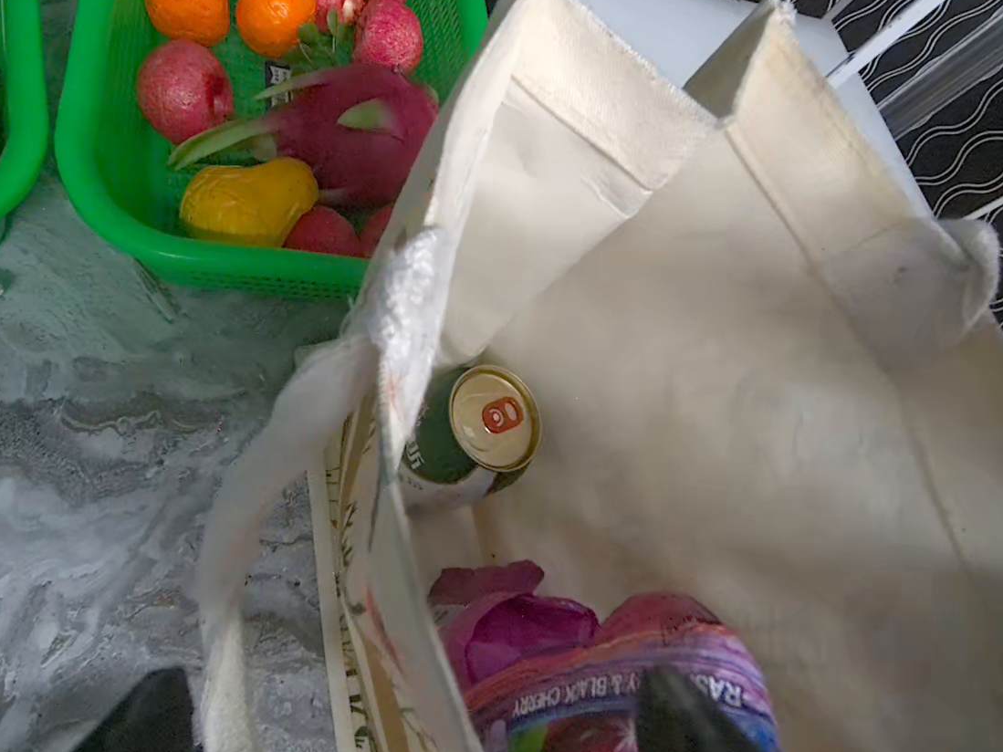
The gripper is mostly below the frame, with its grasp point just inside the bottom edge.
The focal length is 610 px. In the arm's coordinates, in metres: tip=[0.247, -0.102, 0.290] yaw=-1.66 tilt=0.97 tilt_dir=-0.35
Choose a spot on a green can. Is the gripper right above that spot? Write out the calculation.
Green can: at (479, 429)
Where the gripper would land: (229, 689)
Gap right in the image ≈ 0.099 m
Gap up in the image ≈ 0.110 m
Image right, in the arm's axes = (cos(yaw), sin(yaw)) = (cos(-1.66), sin(-1.66)) = (-0.089, -0.996)
Image up, in the arm's axes = (-sin(yaw), cos(yaw)) = (0.996, -0.089)
Move = gap right × image right + gap up × image up = 0.099 × (-0.089, -0.996) + 0.110 × (0.996, -0.089) = (0.101, -0.108) m
New position = tip + move = (0.247, -0.102) + (0.101, -0.108) = (0.348, -0.210) m
Distance to move = √(0.101² + (-0.108)²) = 0.148 m
Lined up (within 0.02 m)? 0.148 ≥ 0.02, so no
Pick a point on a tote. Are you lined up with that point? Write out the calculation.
Tote: at (802, 455)
Where the gripper would land: (229, 689)
Gap right in the image ≈ 0.166 m
Gap up in the image ≈ 0.069 m
Image right, in the arm's axes = (cos(yaw), sin(yaw)) = (cos(-1.66), sin(-1.66)) = (-0.089, -0.996)
Image up, in the arm's axes = (-sin(yaw), cos(yaw)) = (0.996, -0.089)
Move = gap right × image right + gap up × image up = 0.166 × (-0.089, -0.996) + 0.069 × (0.996, -0.089) = (0.054, -0.171) m
New position = tip + move = (0.247, -0.102) + (0.054, -0.171) = (0.301, -0.273) m
Distance to move = √(0.054² + (-0.171)²) = 0.179 m
Lined up (within 0.02 m)? 0.179 ≥ 0.02, so no
